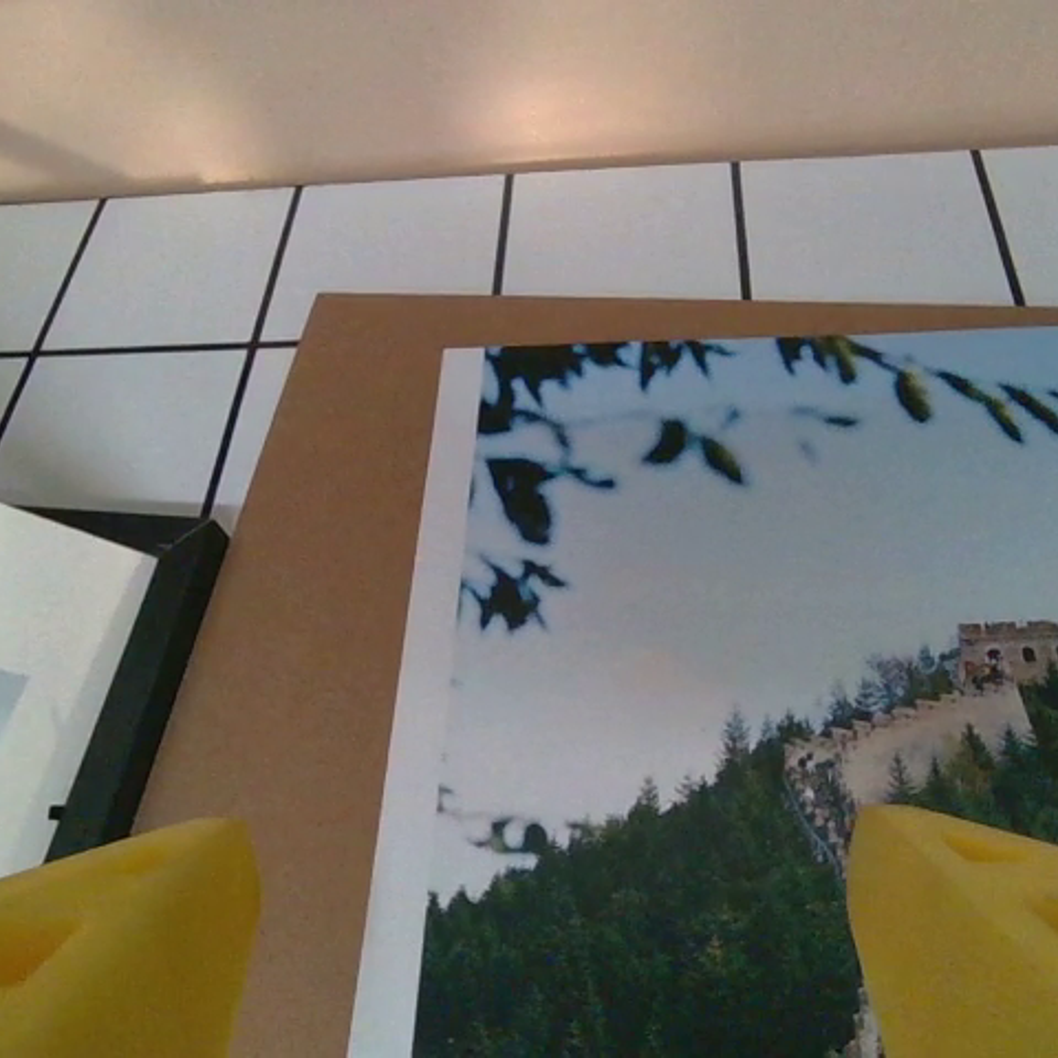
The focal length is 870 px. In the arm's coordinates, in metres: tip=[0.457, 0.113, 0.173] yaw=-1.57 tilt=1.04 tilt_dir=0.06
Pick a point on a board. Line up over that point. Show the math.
Board: at (333, 596)
Going straight down, the gripper lands at: (611, 1001)
Gap right in the picture ≈ -0.085 m
Gap up in the picture ≈ 0.123 m
Picture right, in the arm's axes = (cos(yaw), sin(yaw)) = (cos(-1.57), sin(-1.57)) = (0.001, -1.000)
Picture up, in the arm's axes = (-sin(yaw), cos(yaw)) = (1.000, 0.001)
Move = gap right · picture right + gap up · picture up = -0.085 · (0.001, -1.000) + 0.123 · (1.000, 0.001) = (0.123, 0.085) m
Target = tip + move = (0.457, 0.113) + (0.123, 0.085) = (0.580, 0.198) m
Distance to move = √(0.123² + 0.085²) = 0.150 m
Lined up already (within 0.02 m)? 0.150 ≥ 0.02, so no
